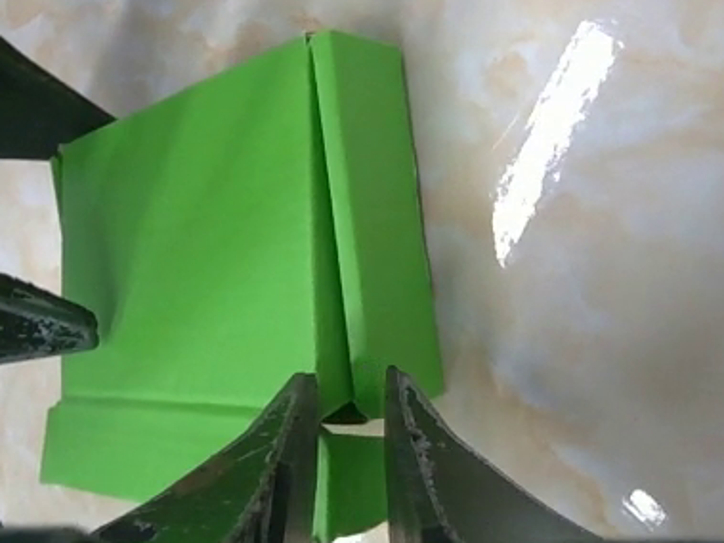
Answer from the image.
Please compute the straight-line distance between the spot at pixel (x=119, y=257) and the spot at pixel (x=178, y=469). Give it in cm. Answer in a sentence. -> I get 6.3 cm.
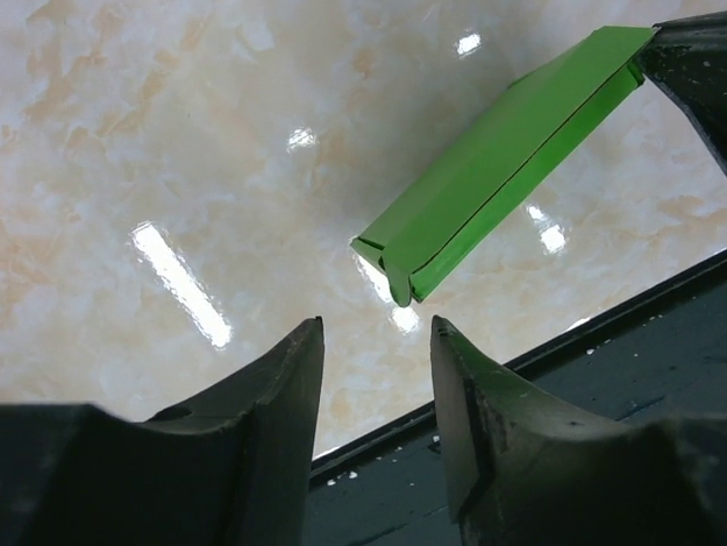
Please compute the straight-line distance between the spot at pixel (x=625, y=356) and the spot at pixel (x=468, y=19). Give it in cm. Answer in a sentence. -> I get 23.9 cm.
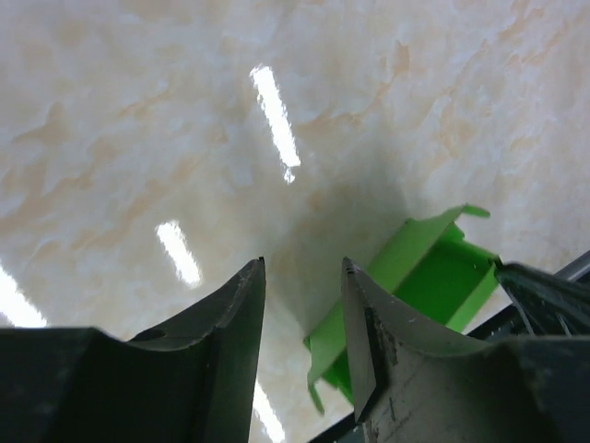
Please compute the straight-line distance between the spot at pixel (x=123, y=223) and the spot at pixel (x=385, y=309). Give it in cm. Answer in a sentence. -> I get 16.5 cm.
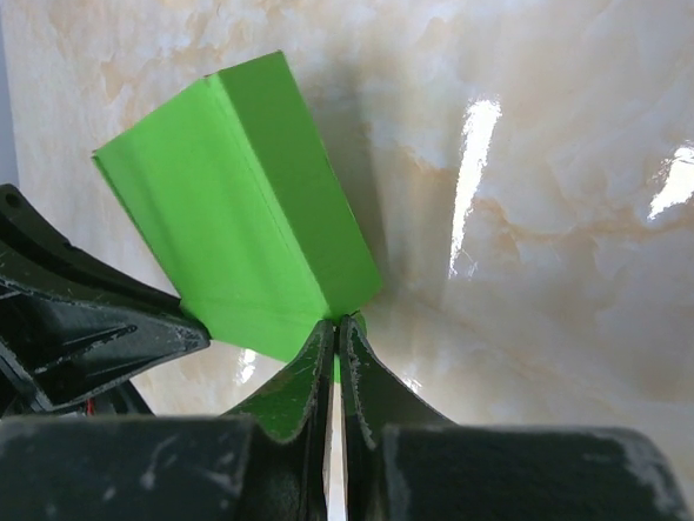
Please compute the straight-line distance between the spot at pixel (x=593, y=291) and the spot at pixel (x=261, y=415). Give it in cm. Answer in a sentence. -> I get 9.0 cm.
